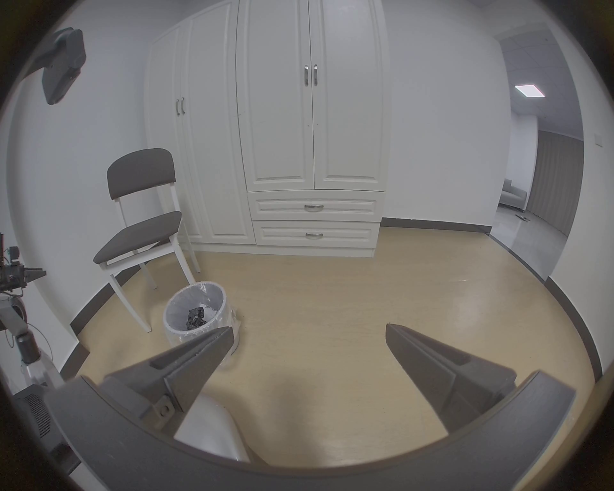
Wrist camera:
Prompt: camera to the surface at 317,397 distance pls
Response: 0.411 m.

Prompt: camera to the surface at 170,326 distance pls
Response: 0.391 m.

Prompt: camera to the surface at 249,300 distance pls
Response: 0.793 m.

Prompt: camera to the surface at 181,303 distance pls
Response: 0.497 m.

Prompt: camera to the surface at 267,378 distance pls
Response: 0.466 m.

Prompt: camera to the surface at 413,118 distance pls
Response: 0.998 m.

